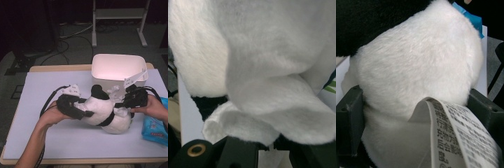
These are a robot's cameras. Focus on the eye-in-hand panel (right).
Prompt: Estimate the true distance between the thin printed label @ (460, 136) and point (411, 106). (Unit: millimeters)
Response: I'd say 35 millimeters.

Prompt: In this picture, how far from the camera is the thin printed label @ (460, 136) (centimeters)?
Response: Close to 5.9 centimeters.

